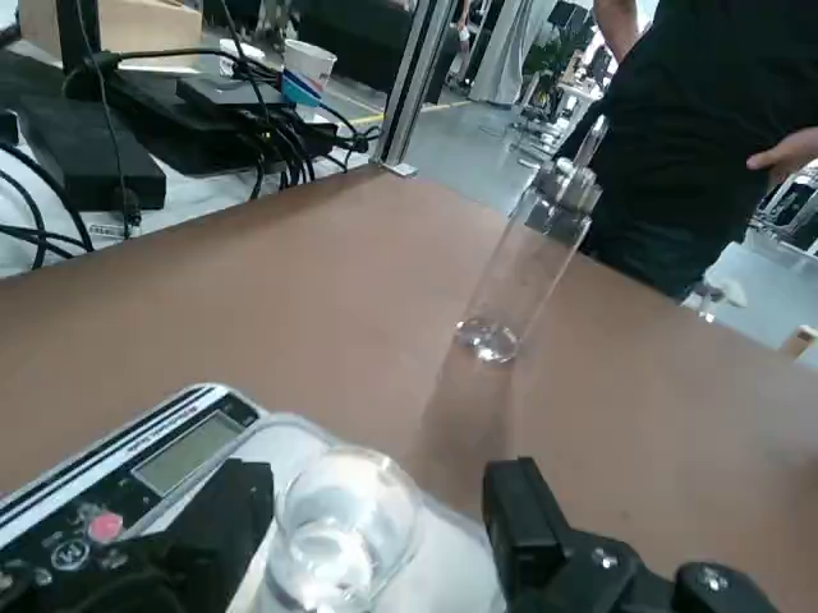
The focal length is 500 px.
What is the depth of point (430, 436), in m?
0.340
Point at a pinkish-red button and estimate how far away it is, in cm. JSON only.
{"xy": [106, 526], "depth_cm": 20.7}
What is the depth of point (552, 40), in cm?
621.4
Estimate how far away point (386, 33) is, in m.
4.665
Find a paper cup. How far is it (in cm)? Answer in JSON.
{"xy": [308, 64], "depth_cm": 65.0}
